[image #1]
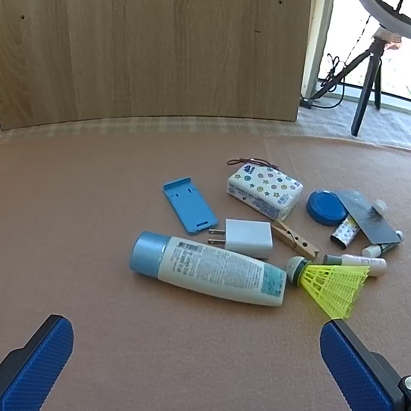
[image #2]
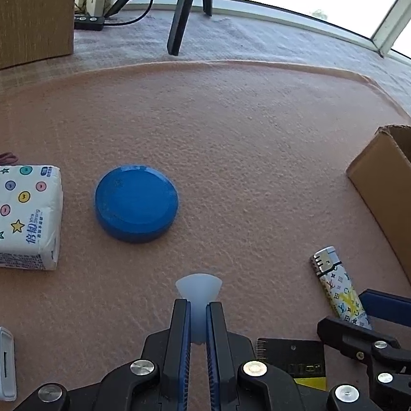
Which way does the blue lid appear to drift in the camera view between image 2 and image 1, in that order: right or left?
Right

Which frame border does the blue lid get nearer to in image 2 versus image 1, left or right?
Left

